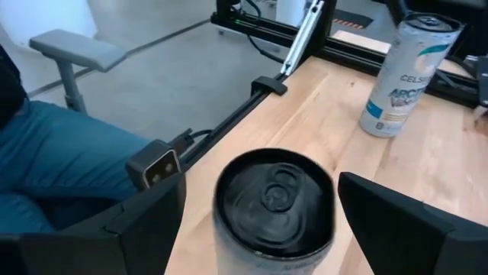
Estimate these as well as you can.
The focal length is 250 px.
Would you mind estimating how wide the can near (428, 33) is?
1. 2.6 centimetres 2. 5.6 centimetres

2

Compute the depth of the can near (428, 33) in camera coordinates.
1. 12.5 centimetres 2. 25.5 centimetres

2

